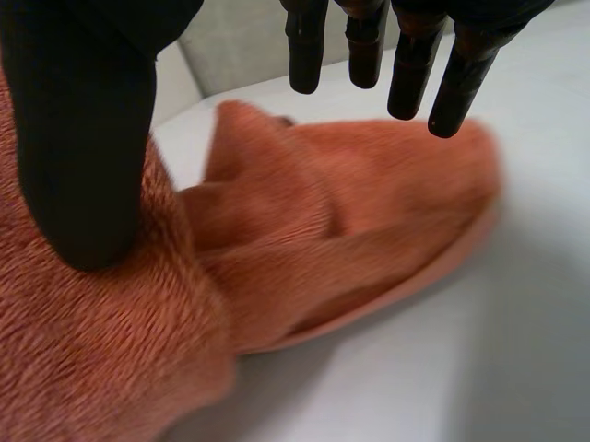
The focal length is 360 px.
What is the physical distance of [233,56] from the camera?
33.78 inches

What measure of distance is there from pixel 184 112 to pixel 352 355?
82.5 cm

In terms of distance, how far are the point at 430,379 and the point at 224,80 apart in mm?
902

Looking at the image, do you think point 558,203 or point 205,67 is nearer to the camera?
point 558,203

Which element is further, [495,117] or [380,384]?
[495,117]

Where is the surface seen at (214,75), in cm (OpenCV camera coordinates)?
(-19.6, -36.3, 91.9)

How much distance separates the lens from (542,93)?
0.28 metres

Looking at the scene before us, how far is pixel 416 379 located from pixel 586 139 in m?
0.18

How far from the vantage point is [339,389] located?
0.15m

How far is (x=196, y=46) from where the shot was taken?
2.927 ft

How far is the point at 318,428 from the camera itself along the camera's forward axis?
0.14 m

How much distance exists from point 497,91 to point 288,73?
0.58 metres

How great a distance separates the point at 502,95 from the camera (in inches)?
11.82

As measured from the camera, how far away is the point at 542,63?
1.089ft

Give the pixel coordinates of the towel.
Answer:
[323,249]

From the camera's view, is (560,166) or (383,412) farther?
(560,166)

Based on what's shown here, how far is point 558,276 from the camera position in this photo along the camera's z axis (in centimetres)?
15.1

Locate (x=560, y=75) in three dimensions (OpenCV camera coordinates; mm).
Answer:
(219, -116, 293)
